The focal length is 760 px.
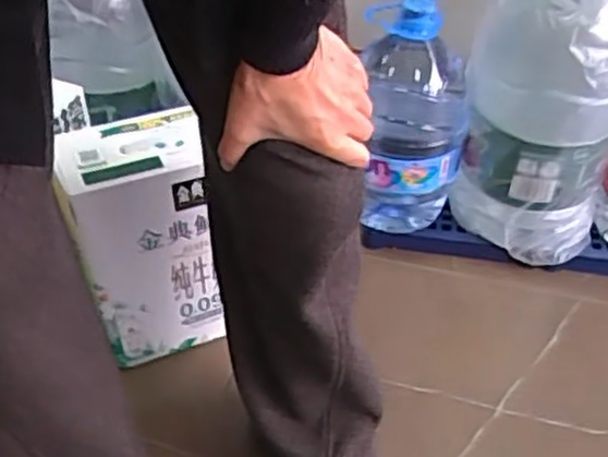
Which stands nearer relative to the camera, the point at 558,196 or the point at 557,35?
the point at 557,35

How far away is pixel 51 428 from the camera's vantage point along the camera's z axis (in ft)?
2.182

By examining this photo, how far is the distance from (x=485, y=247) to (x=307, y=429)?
0.474m

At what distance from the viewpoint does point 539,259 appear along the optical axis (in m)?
1.132

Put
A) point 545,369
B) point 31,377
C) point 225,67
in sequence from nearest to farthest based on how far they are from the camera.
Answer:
point 225,67
point 31,377
point 545,369

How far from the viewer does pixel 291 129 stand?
56.5 centimetres

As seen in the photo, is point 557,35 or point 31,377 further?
point 557,35

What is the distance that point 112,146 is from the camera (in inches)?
35.51

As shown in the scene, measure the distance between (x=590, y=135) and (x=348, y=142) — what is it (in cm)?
53.7

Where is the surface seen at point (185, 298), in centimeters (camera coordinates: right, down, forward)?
(-15.2, 9.2, 99.4)

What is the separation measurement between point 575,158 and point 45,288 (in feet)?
2.336

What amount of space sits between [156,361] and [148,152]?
0.307 meters

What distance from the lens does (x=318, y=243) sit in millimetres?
614

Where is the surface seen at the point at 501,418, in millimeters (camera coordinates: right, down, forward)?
(262, 251, 976)

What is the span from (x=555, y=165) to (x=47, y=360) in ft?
2.315

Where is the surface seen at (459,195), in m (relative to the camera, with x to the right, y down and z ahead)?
(0.239, -0.049, 1.165)

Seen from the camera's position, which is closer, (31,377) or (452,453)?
(31,377)

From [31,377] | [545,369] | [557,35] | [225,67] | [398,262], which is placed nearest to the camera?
[225,67]

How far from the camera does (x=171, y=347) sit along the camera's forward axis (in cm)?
103.9

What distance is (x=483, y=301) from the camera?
1131 millimetres

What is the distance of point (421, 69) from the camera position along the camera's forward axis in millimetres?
1041

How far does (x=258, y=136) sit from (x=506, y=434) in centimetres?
59.2

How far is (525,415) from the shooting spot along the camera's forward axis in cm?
97.8
